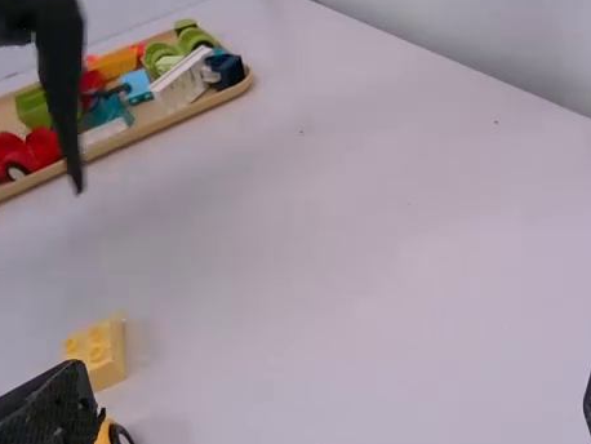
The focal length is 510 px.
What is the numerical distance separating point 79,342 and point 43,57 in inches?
6.81

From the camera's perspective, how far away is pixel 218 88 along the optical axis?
0.568 m

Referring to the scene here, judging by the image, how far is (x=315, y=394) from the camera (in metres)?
0.275

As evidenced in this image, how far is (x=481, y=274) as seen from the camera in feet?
0.992

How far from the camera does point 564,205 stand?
0.325 meters

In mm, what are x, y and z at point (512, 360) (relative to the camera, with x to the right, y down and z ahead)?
(113, 72, 257)

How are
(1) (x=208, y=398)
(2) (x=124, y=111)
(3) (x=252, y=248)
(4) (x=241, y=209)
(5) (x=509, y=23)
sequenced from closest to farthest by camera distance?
(1) (x=208, y=398) < (3) (x=252, y=248) < (4) (x=241, y=209) < (5) (x=509, y=23) < (2) (x=124, y=111)

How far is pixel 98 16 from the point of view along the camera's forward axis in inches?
31.92

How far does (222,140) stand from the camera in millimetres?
500

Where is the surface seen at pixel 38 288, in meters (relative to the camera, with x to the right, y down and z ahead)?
(-0.195, 0.050, 0.402)

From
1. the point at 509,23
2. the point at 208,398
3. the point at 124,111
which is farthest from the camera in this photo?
the point at 124,111

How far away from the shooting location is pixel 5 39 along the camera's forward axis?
0.853 feet

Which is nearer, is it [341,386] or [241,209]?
[341,386]

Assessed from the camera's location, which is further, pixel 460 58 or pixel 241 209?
pixel 460 58

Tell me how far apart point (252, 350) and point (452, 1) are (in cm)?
40.6

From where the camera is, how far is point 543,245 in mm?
305

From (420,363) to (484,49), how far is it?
14.03 inches

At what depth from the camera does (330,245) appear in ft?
1.161

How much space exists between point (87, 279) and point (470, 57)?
42.2cm

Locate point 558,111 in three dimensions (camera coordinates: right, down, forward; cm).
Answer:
(22.0, -9.2, 40.3)

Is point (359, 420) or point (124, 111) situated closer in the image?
point (359, 420)

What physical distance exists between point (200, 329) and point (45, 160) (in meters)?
0.298

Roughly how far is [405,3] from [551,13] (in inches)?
8.34
